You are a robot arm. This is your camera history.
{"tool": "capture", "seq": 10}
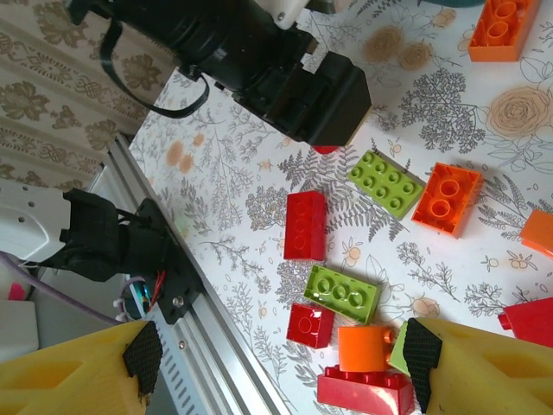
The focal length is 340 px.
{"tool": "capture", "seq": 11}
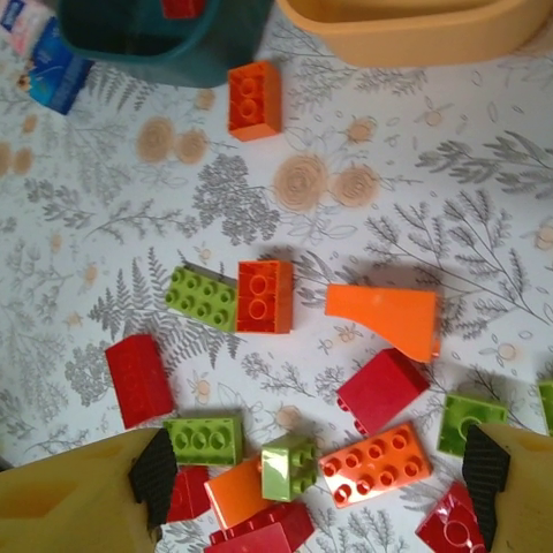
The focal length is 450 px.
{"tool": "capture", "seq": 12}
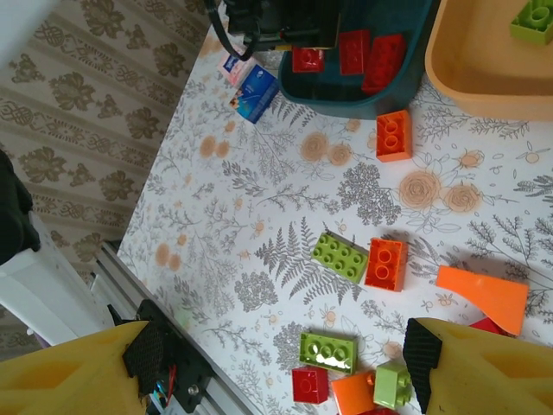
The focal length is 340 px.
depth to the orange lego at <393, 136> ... 35.1 centimetres
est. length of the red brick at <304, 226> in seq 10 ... 6.4 centimetres
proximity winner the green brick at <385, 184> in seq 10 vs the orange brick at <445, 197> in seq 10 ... The orange brick
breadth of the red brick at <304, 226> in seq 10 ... 3.8 centimetres
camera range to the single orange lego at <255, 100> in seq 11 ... 31.5 centimetres
